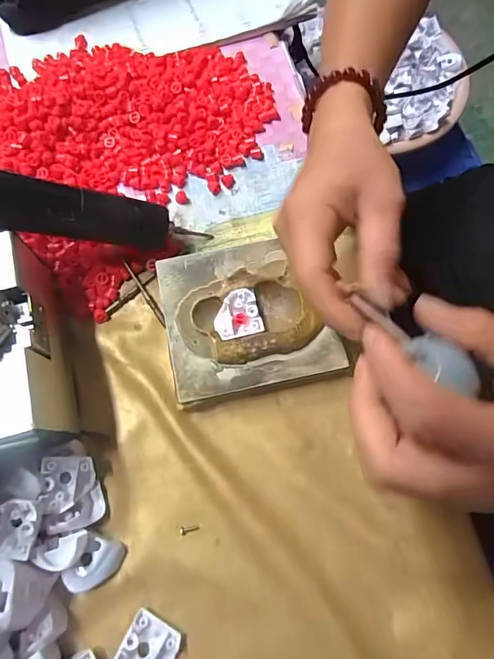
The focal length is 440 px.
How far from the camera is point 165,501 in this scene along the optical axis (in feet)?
0.973

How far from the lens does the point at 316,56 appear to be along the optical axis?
2.404 feet

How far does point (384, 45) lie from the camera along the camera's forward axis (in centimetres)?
28.3

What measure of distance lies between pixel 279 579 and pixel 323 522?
0.144 ft

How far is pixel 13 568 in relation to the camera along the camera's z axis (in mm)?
251

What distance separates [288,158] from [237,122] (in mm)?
54

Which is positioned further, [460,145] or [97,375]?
[460,145]

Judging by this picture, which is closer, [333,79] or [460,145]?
[333,79]

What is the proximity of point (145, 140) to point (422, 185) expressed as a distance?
690mm

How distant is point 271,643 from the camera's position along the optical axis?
28.0cm

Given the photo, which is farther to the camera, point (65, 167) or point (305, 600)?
point (65, 167)

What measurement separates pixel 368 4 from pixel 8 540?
39.5cm

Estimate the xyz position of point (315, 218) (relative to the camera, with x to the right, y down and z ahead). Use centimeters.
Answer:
(3.3, -5.4, 20.8)

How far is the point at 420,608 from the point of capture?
282 millimetres

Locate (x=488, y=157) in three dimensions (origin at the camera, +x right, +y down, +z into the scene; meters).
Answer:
(0.781, -0.564, 1.411)

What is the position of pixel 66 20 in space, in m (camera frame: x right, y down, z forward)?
(-0.182, -0.312, 0.413)

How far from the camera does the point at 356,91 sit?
24.7 centimetres

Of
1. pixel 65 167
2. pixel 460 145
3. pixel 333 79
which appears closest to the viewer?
pixel 333 79

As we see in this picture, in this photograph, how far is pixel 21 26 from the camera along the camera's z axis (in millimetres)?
401

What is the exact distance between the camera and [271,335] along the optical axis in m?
0.292

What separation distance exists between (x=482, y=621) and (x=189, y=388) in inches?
8.85

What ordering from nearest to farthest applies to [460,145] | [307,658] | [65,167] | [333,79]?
[333,79], [307,658], [65,167], [460,145]

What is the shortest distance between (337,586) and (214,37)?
21.38 inches
